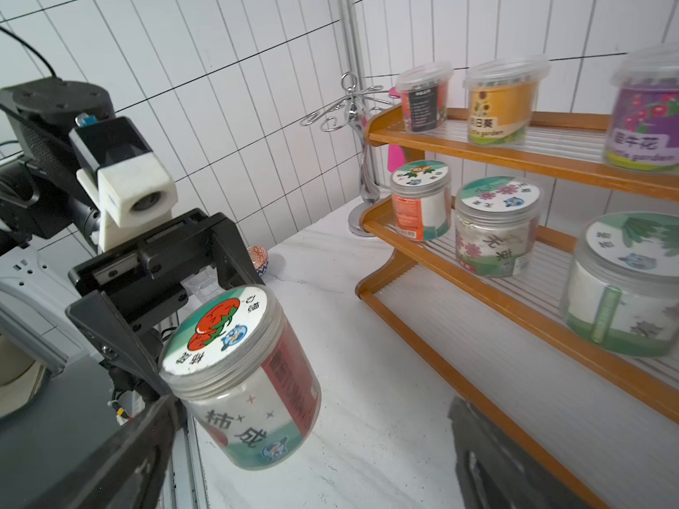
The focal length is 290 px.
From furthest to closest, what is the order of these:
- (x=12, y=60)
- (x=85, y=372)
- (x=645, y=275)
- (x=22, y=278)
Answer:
(x=85, y=372), (x=12, y=60), (x=22, y=278), (x=645, y=275)

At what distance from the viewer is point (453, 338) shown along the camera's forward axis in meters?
0.49

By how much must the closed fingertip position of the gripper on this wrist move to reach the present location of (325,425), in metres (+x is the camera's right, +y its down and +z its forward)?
(-0.013, 0.188, 0.332)

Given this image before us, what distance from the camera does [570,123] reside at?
314mm

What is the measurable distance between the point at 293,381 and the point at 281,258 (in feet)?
2.10

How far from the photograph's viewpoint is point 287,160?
2.719ft

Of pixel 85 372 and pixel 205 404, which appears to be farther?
pixel 85 372

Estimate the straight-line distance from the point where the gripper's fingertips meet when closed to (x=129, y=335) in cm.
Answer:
12.6

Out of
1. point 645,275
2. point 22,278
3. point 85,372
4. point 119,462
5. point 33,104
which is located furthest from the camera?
point 85,372

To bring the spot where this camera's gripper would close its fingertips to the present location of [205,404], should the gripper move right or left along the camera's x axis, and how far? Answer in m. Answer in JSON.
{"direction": "left", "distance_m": 0.057}

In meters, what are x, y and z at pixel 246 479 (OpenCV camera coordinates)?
(-0.132, 0.297, 0.390)

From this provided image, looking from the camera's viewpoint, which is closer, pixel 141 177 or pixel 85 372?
pixel 141 177

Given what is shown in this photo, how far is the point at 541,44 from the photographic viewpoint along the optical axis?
48.1 cm

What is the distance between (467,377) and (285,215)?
2.125 ft

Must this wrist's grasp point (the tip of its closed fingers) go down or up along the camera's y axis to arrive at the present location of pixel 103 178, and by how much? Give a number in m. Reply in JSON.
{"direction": "up", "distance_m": 0.088}

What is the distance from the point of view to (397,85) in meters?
0.38

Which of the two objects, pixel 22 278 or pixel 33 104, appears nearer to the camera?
pixel 33 104

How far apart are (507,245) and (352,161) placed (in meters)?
0.70

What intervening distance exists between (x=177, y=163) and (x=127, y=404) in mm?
508

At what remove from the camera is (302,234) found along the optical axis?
84.9cm

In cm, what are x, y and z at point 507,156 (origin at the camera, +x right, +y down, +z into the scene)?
(15.7, -8.7, 28.9)

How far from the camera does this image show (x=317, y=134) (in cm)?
85.3

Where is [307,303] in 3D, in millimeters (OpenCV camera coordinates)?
(-73, 102, 625)

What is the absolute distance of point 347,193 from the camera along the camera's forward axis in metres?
1.00

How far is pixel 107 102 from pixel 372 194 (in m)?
0.61

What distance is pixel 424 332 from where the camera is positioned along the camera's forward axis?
509 mm

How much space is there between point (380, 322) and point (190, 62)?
668 mm
